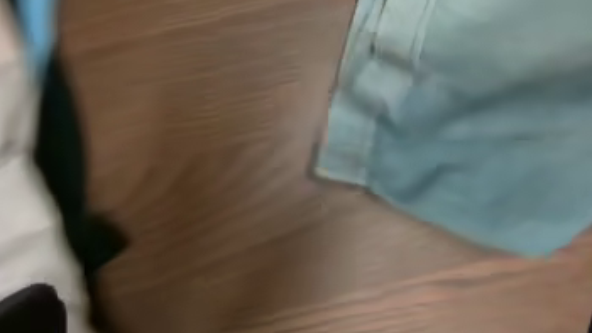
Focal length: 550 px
From this vantage point, how far off is the brown wooden tabletop at (229, 70)? Use a full sentence. Answer: The estimated depth of the brown wooden tabletop at (229, 70) from the camera is 39.3 cm.
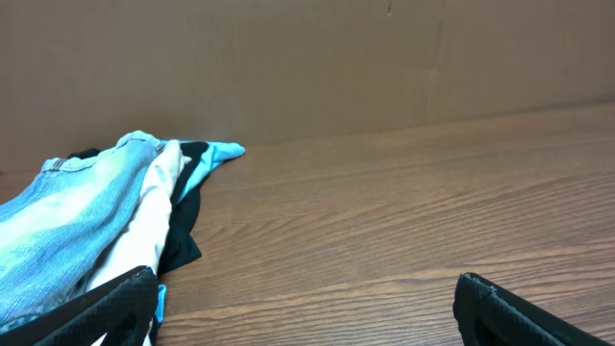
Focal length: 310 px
From this vantage point, how far off is the brown wall at (385, 66)? Use a full sentence. Answer: The estimated depth of the brown wall at (385, 66) from the camera is 58.5 cm.
